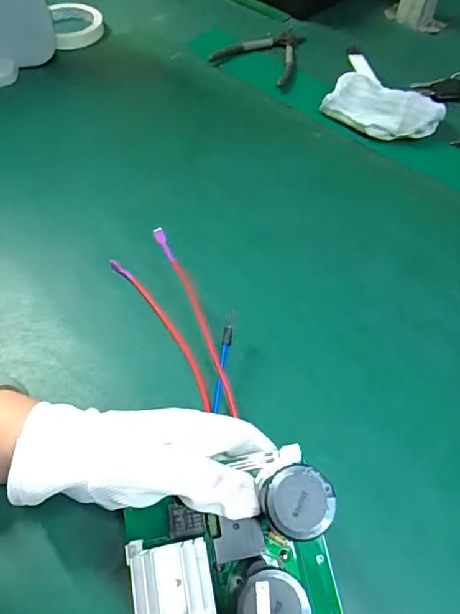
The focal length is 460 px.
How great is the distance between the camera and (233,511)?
0.239 meters

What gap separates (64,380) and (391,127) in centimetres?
42.9

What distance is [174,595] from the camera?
0.753 ft

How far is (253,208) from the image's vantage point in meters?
0.450

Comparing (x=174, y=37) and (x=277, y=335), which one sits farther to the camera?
(x=174, y=37)

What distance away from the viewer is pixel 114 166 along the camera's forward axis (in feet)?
1.623

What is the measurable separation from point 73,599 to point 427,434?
0.852 ft

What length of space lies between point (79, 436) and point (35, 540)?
8.5 centimetres

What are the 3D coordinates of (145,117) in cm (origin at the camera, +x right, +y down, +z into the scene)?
(-10.0, -22.4, 54.2)

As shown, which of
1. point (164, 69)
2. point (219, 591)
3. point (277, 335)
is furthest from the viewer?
point (164, 69)

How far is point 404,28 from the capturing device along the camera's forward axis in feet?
2.244

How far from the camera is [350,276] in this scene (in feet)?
1.364

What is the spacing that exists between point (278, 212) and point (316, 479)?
0.928 ft

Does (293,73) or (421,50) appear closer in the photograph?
(293,73)

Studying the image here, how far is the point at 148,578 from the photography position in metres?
0.233

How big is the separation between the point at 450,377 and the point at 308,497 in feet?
0.657

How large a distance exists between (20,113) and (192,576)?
1.738 feet

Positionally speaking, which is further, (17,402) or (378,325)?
(378,325)

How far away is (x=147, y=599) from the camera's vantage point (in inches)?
9.11

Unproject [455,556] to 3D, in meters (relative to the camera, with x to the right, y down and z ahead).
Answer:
(0.144, 0.159, 0.293)

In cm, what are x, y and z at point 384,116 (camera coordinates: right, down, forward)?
(17.2, -21.2, 50.9)

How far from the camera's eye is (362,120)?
510 mm

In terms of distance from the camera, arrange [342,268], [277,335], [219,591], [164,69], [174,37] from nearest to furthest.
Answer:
[219,591], [277,335], [342,268], [164,69], [174,37]
